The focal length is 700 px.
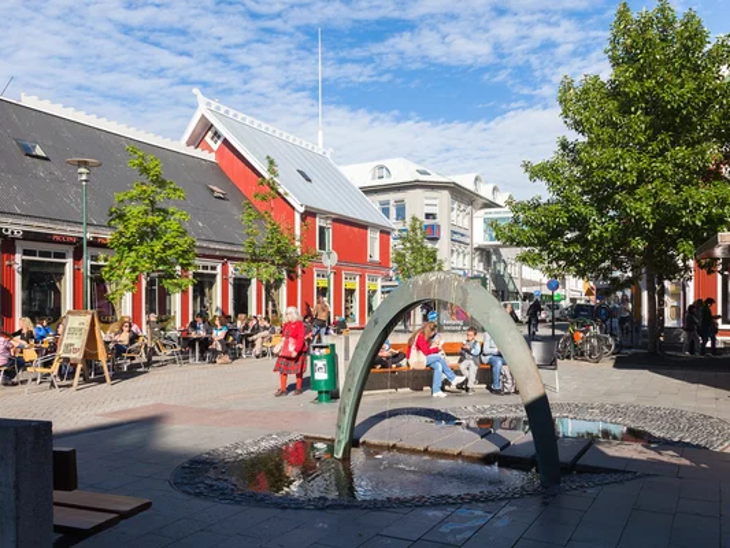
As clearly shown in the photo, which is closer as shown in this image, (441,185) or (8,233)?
(8,233)

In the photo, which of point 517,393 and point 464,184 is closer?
point 517,393

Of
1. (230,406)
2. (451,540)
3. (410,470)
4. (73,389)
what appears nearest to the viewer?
(451,540)

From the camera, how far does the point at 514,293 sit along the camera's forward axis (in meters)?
73.5

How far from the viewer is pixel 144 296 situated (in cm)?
2177

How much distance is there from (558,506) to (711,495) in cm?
128

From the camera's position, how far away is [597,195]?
58.3 feet

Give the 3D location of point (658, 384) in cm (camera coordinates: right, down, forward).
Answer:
(553, 208, 1340)

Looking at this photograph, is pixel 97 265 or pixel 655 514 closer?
pixel 655 514

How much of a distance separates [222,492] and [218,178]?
29365 mm

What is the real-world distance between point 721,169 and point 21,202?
62.6 feet

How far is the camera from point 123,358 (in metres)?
17.6

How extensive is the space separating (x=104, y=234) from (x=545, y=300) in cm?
5664

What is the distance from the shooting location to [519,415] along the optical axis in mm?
9839

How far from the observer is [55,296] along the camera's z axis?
21.3 m

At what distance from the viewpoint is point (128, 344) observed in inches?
665

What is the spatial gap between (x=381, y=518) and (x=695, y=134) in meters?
15.0

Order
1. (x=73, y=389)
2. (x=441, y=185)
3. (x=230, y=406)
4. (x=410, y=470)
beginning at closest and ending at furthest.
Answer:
1. (x=410, y=470)
2. (x=230, y=406)
3. (x=73, y=389)
4. (x=441, y=185)

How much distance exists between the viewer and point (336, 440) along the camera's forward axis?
723 centimetres

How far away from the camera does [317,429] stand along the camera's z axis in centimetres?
869

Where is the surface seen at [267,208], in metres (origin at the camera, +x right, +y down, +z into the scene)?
(-4.60, -3.08, 33.23)

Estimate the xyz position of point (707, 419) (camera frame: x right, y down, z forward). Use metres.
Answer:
(4.50, 1.92, 9.34)

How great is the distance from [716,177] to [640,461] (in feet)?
42.7
